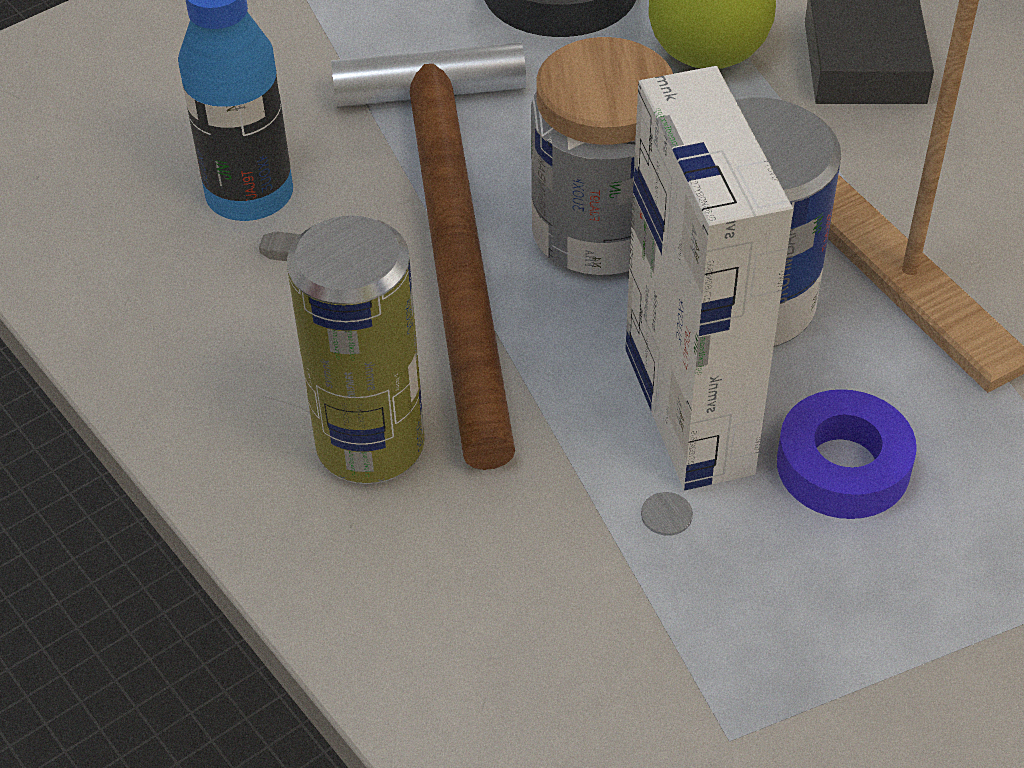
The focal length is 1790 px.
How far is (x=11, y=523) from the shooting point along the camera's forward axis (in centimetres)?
201.8

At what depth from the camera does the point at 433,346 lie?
91.6 centimetres

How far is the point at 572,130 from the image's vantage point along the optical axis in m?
0.87

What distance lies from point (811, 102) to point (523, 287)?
0.22 metres

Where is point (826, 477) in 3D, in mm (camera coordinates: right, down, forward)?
(146, 43, 833)

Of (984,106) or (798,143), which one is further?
(984,106)

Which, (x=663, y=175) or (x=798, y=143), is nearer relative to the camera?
(x=663, y=175)

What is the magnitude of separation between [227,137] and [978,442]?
1.348 ft

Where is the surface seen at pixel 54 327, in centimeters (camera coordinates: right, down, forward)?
(-23.7, -2.9, 92.9)

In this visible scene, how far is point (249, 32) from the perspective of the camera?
0.90 metres

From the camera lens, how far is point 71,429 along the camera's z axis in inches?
82.91

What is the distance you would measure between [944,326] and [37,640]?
128.3 centimetres

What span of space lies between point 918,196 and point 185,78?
375mm

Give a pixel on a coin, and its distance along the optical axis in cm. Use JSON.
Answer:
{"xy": [666, 513], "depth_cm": 84.2}

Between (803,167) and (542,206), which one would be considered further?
(542,206)

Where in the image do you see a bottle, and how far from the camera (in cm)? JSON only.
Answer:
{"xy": [235, 111], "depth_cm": 92.0}

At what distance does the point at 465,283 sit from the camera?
2.983 feet

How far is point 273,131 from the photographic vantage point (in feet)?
3.10

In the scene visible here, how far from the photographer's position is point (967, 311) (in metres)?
0.91
